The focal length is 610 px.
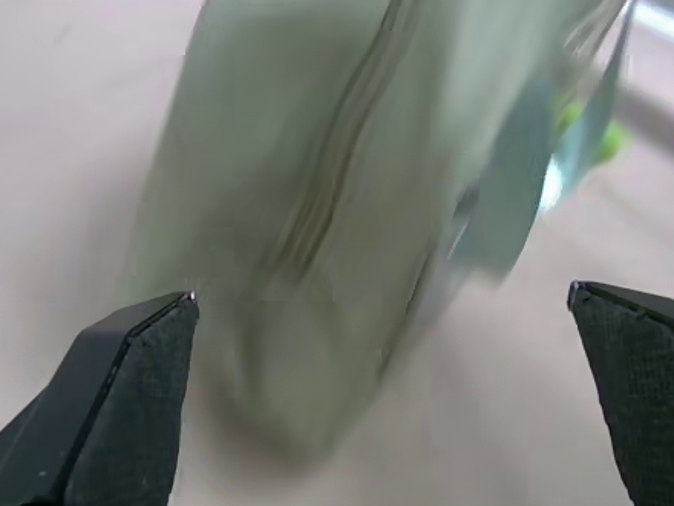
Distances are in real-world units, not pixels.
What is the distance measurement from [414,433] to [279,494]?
5.5 centimetres

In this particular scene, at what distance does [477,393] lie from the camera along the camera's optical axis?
0.235m

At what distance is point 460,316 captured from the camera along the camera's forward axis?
10.45 inches

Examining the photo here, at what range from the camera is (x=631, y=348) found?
0.084 m

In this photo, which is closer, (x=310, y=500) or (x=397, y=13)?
(x=397, y=13)

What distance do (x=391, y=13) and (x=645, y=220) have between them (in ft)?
0.988

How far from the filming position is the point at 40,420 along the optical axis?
0.207ft

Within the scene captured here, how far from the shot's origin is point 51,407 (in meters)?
0.065

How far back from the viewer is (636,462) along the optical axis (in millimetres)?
80

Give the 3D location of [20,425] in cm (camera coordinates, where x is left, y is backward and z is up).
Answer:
(3.4, -6.3, -1.9)

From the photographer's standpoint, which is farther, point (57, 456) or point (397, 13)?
point (397, 13)

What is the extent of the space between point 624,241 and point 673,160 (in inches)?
5.22

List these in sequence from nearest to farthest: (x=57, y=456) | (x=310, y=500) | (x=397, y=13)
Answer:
1. (x=57, y=456)
2. (x=397, y=13)
3. (x=310, y=500)

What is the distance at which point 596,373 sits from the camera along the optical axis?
0.095 metres

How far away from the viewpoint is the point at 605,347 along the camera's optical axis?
0.303 feet

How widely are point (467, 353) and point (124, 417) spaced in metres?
0.201

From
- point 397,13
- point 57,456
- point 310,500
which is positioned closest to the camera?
point 57,456

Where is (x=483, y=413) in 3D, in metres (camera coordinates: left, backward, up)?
(-0.057, -0.228, -0.061)

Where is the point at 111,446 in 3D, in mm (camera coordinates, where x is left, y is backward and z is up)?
(25, -64, -21)

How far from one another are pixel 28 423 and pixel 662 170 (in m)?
0.444

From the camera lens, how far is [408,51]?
0.123m
